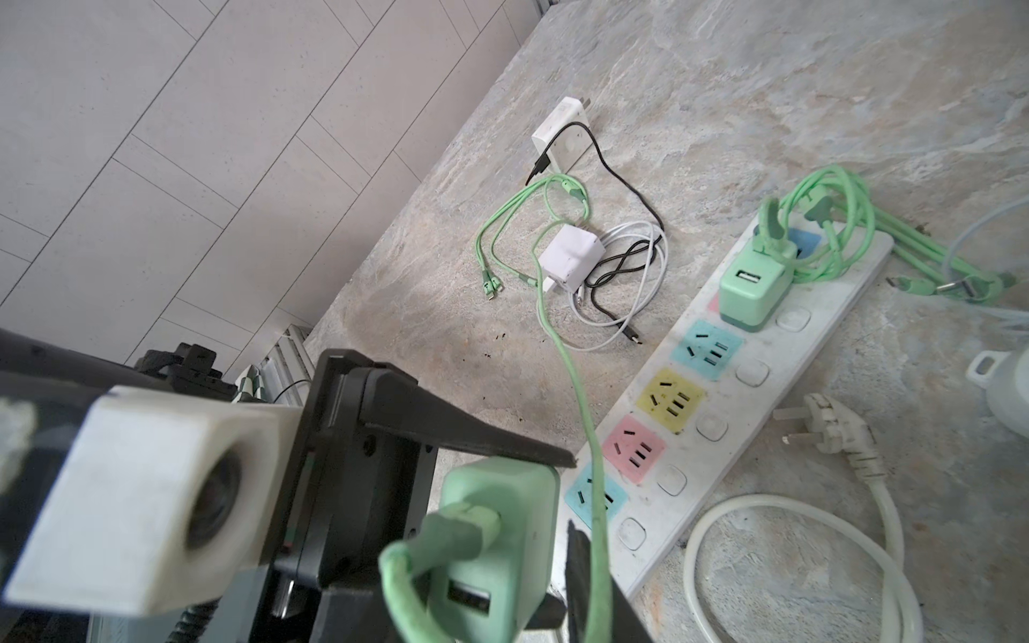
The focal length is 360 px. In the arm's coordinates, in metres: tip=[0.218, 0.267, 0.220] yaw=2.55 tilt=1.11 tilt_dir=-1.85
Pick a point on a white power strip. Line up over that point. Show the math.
White power strip: pixel (720, 373)
Where the gripper would land: (491, 553)
Offset right in the image: about 0.076 m
Offset up in the image: about 0.105 m
Image right, in the arm's axes = (cos(yaw), sin(yaw)) = (cos(2.55), sin(2.55)) = (-0.830, 0.558)
Image up, in the arm's axes = (-sin(yaw), cos(yaw)) = (-0.558, -0.830)
Move = offset right * image right + offset up * image up = 0.076 * (-0.830, 0.558) + 0.105 * (-0.558, -0.830) = (-0.122, -0.045) m
New position = tip + move = (0.218, 0.267) + (-0.122, -0.045) = (0.096, 0.222) m
Distance to move = sqrt((-0.122)^2 + (-0.045)^2) = 0.130 m
Lined up before the move (within 0.02 m)? 0.130 >= 0.02, so no
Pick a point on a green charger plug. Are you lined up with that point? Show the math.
Green charger plug: pixel (755, 282)
Where the gripper would land: (491, 553)
Offset right in the image: about 0.106 m
Offset up in the image: about 0.135 m
Image right, in the arm's axes = (cos(yaw), sin(yaw)) = (cos(2.55), sin(2.55)) = (-0.830, 0.558)
Image up, in the arm's axes = (-sin(yaw), cos(yaw)) = (-0.558, -0.830)
Move = offset right * image right + offset up * image up = 0.106 * (-0.830, 0.558) + 0.135 * (-0.558, -0.830) = (-0.163, -0.053) m
New position = tip + move = (0.218, 0.267) + (-0.163, -0.053) = (0.055, 0.214) m
Distance to move = sqrt((-0.163)^2 + (-0.053)^2) = 0.171 m
Lined up (within 0.02 m)? 0.171 >= 0.02, so no
